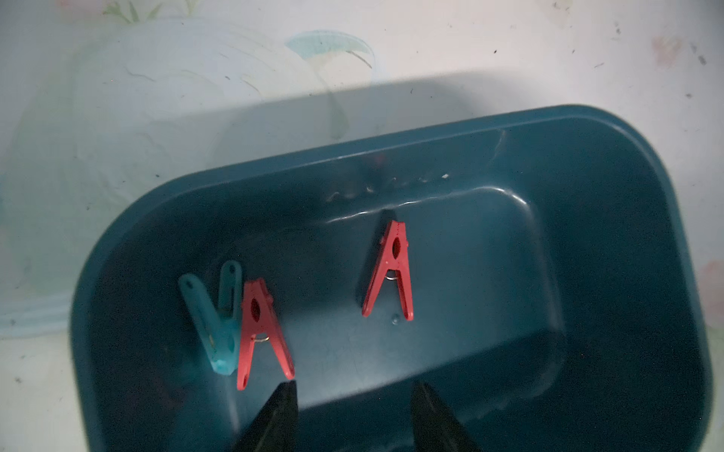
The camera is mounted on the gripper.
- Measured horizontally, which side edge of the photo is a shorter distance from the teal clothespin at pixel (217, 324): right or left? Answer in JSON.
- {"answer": "left"}
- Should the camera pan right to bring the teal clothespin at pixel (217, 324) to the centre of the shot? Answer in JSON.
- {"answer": "no"}
